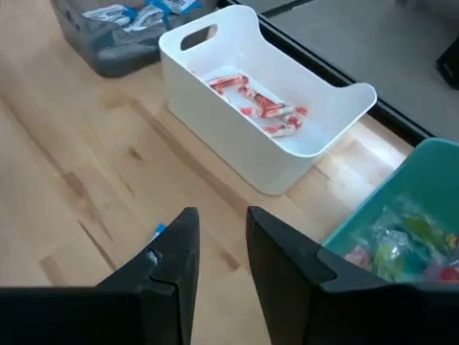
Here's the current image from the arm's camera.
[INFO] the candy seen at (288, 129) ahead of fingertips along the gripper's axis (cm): 25.2
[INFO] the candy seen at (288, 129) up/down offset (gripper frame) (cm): 2.6 down
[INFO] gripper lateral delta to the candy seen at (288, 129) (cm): 9.0 right
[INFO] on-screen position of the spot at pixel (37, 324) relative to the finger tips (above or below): below
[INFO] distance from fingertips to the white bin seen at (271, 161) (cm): 16.9
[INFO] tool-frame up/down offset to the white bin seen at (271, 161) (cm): 3.1 down
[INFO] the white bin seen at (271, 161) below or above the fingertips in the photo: above
